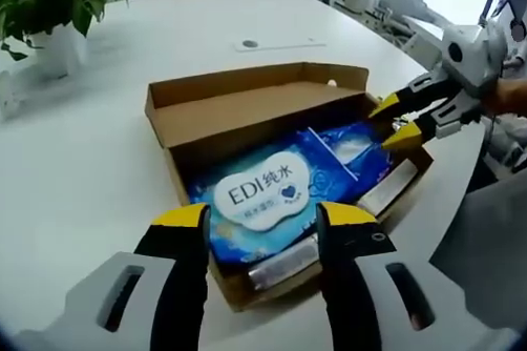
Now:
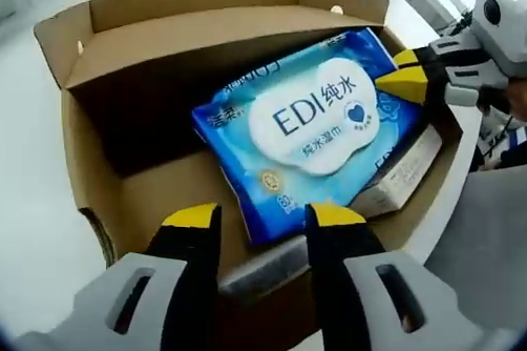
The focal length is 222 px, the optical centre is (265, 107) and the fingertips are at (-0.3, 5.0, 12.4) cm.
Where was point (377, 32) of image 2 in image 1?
[361, 97]
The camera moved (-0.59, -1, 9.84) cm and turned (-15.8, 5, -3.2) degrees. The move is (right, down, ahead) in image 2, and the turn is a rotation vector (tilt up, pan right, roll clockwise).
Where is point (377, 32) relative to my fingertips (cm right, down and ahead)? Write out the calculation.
Same point in image 1: (361, 97)
Lens distortion: too large to triangulate
Depth by eye ≈ 21.4 cm
Right of the camera ≈ 12.4 cm
Down from the camera ≈ -8.3 cm
Offset = (right, down, depth) − fingertips = (12.4, -8.3, 21.4) − (-0.3, 5.0, 12.4) = (12.7, -13.3, 9.0) cm
If I closed now, would that point be between the fingertips? no
